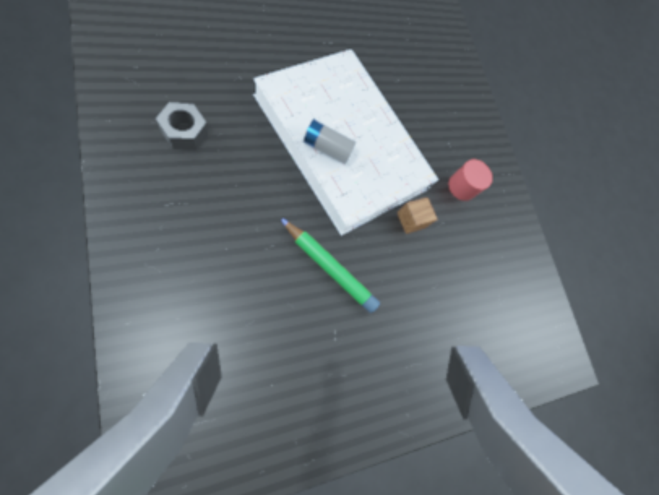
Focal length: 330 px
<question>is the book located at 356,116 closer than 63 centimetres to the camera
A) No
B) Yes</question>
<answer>B</answer>
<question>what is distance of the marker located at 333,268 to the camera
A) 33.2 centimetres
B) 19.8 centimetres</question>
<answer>A</answer>
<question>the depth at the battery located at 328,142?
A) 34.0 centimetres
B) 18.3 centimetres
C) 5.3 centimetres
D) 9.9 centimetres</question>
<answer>A</answer>
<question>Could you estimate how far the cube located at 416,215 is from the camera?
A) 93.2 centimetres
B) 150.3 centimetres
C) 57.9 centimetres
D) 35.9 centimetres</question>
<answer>D</answer>
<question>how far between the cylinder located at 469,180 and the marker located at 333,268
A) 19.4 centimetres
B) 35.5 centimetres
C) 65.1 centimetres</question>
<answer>A</answer>
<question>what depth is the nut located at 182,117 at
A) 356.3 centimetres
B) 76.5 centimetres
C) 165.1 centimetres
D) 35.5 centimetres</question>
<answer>D</answer>
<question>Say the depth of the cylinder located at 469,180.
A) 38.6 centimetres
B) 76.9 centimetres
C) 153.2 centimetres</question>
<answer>A</answer>
